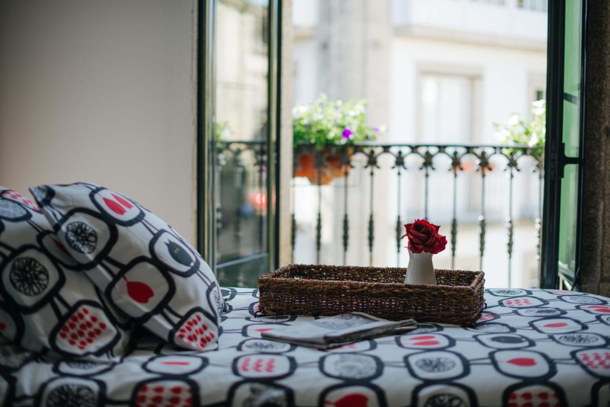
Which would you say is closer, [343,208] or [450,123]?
[343,208]

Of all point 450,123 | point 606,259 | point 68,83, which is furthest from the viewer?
point 450,123

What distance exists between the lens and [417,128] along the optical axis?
8.36 metres

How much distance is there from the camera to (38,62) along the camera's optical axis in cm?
285

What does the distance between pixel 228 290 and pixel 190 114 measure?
1317mm

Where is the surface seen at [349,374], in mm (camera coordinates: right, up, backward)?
(84, -323, -1087)

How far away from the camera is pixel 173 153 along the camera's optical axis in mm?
2908

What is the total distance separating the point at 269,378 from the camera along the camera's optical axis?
107 centimetres

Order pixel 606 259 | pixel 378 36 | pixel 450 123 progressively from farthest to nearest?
pixel 450 123 → pixel 378 36 → pixel 606 259

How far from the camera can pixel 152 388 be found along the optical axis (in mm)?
1054

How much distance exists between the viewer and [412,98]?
810cm

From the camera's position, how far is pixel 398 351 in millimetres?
1206

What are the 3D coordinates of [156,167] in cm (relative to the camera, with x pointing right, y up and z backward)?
(-75, 18, -291)

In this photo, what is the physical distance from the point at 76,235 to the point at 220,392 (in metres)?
0.47

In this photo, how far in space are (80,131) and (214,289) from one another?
1.80 metres

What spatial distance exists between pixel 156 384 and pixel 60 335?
249 mm

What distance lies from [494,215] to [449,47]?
8.46 ft

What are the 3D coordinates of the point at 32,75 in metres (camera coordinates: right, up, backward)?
(-1.35, 0.64, -2.85)

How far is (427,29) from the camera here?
8.03 m

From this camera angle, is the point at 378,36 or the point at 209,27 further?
the point at 378,36

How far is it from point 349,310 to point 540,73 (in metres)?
8.71

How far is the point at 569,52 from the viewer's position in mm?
2359
